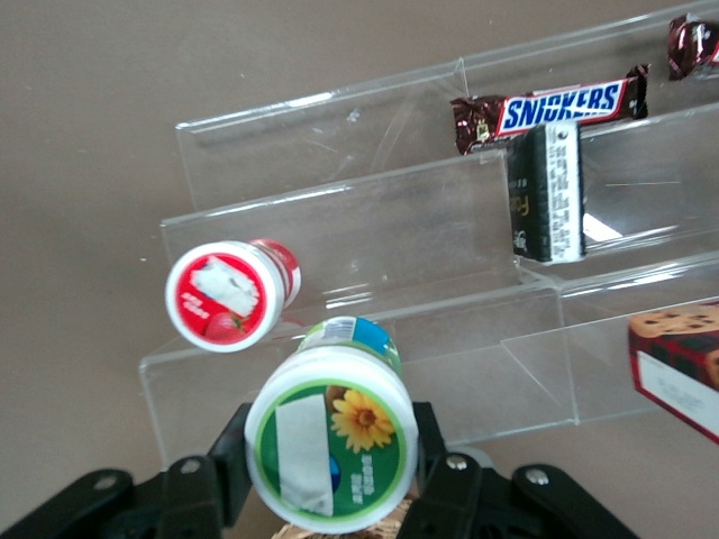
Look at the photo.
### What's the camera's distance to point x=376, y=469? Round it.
Looks like 13 centimeters.

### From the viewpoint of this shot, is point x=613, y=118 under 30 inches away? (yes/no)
yes

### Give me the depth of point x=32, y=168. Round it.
Approximately 38 centimeters.

